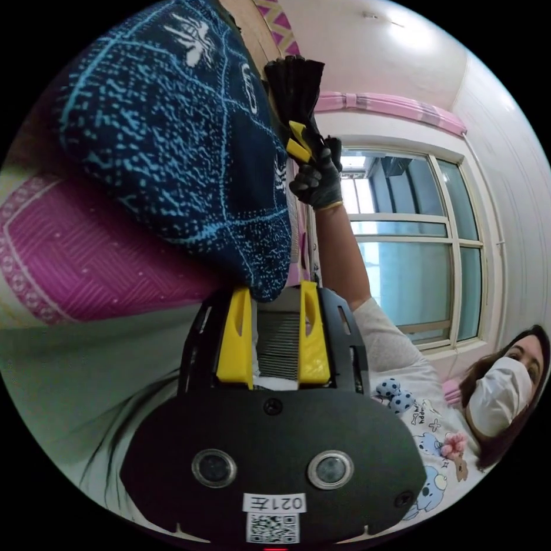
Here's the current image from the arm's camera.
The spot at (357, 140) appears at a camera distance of 136.1 cm.
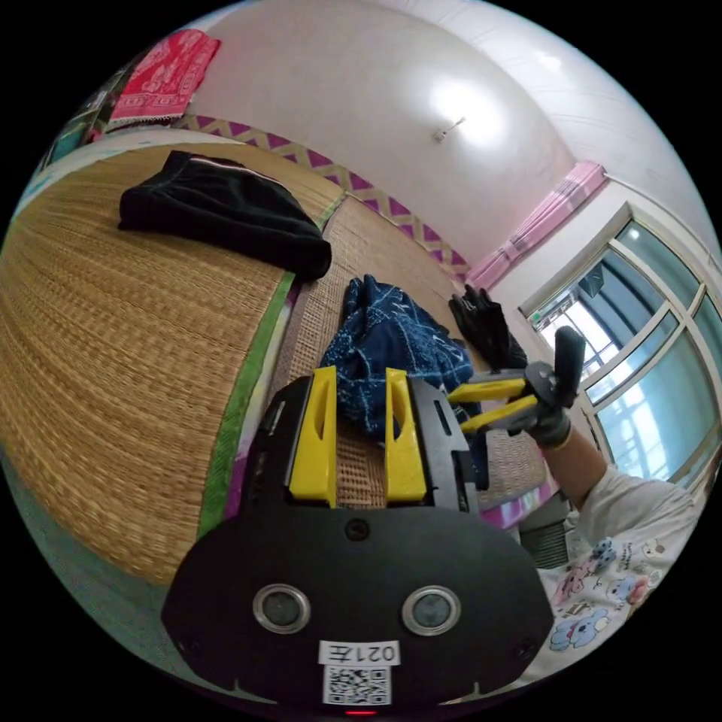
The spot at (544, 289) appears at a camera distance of 149.6 cm.
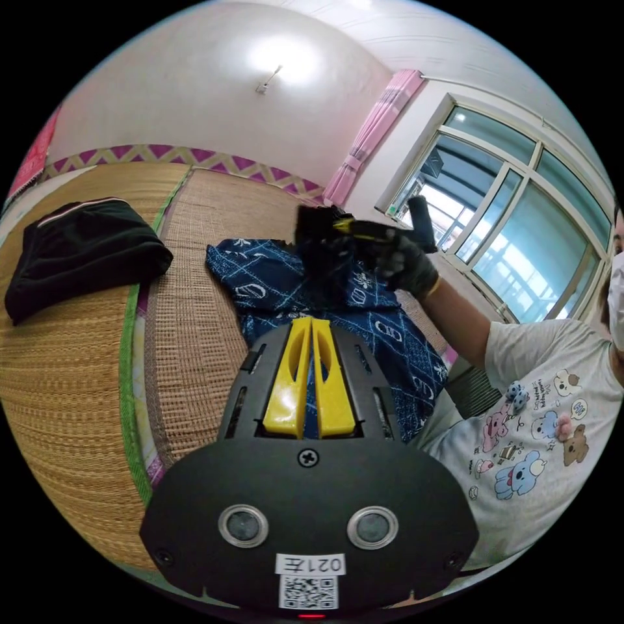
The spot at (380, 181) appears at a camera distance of 162.9 cm.
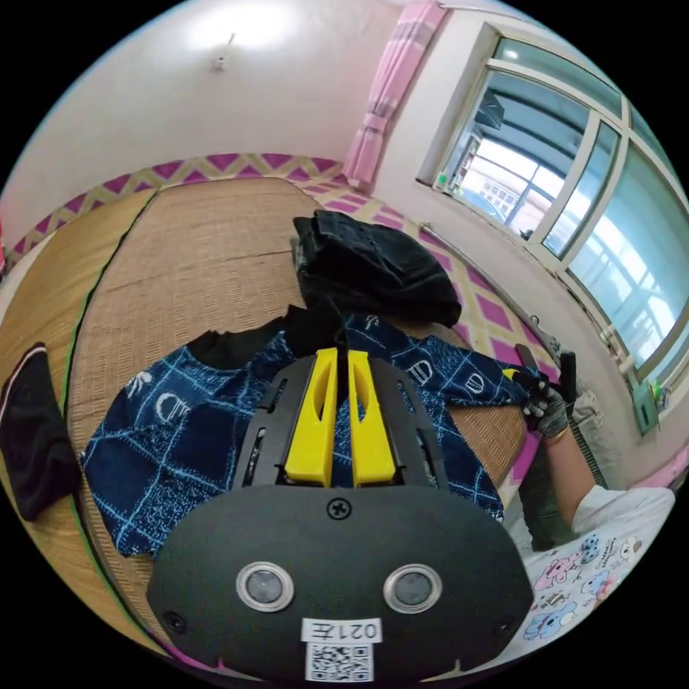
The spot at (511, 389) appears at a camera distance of 50.9 cm.
